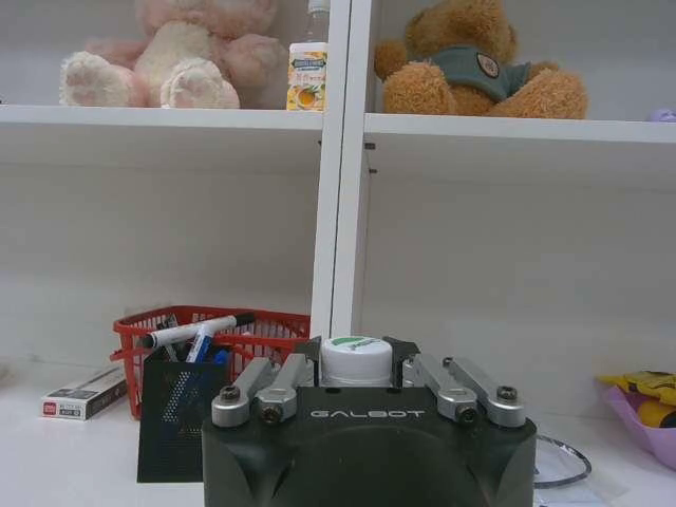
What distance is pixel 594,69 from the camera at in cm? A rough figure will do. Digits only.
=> 57
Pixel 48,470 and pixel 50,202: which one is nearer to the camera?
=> pixel 48,470
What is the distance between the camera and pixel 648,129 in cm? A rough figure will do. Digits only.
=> 35
